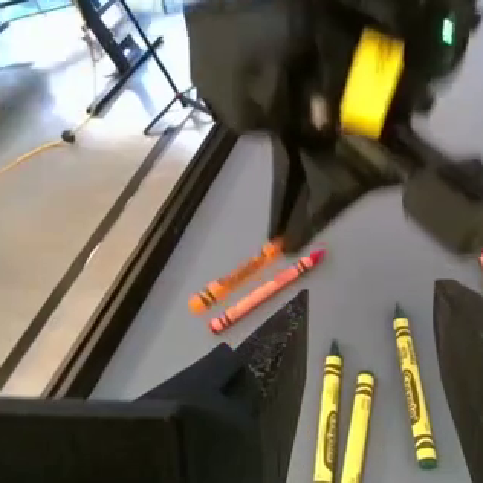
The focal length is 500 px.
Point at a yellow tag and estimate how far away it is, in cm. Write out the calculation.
Pixel: (376, 61)
Edge pixels: (354, 131), (386, 37)
Apparent span = sqrt((386 - 354)**2 + (131 - 37)**2) = 99 px
Actual span ~ 3.5 cm
Distance from the camera = focal length * actual span / apparent span = 500 * 3.5 / 99 = 17.7 cm
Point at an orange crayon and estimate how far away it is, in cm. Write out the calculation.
Pixel: (271, 288)
Edge pixels: (211, 329), (324, 250)
Apparent span = sqrt((324 - 211)**2 + (329 - 250)**2) = 138 px
Actual span ~ 9.1 cm
Distance from the camera = focal length * actual span / apparent span = 500 * 9.1 / 138 = 33.0 cm
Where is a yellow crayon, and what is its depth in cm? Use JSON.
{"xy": [359, 440], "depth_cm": 24.4}
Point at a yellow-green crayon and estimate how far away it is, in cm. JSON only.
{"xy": [418, 407], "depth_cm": 24.5}
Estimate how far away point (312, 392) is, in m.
0.276
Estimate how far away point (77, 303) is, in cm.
165.1
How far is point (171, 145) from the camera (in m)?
2.154
